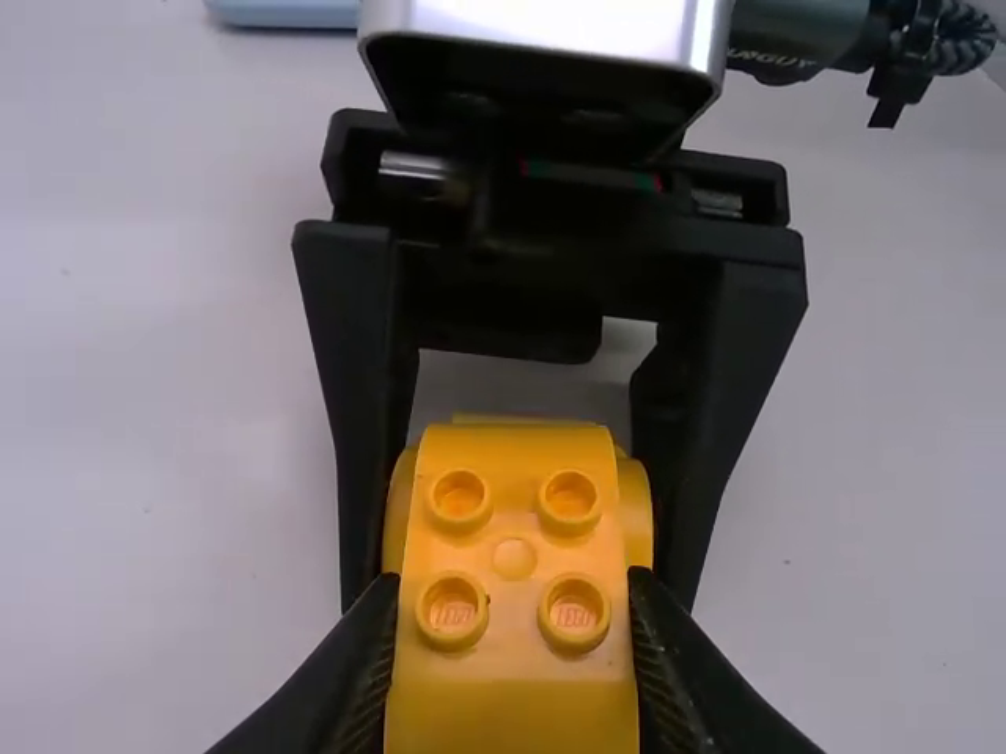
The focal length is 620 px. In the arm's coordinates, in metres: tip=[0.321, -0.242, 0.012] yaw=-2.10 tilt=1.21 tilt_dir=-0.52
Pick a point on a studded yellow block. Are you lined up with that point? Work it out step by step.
Studded yellow block: at (514, 560)
Going straight down, the gripper lands at: (519, 605)
Gap right in the image ≈ -0.001 m
Gap up in the image ≈ 0.001 m
Image right, in the arm's axes = (cos(yaw), sin(yaw)) = (cos(-2.10), sin(-2.10)) = (-0.505, -0.863)
Image up, in the arm's axes = (-sin(yaw), cos(yaw)) = (0.863, -0.505)
Move = gap right · image right + gap up · image up = -0.001 · (-0.505, -0.863) + 0.001 · (0.863, -0.505) = (0.001, 0.000) m
Target = tip + move = (0.321, -0.242) + (0.001, 0.000) = (0.322, -0.242) m
Length of the move = √(0.001² + 0.000²) = 0.001 m
Lined up (within 0.02 m)? 0.001 < 0.02, so yes
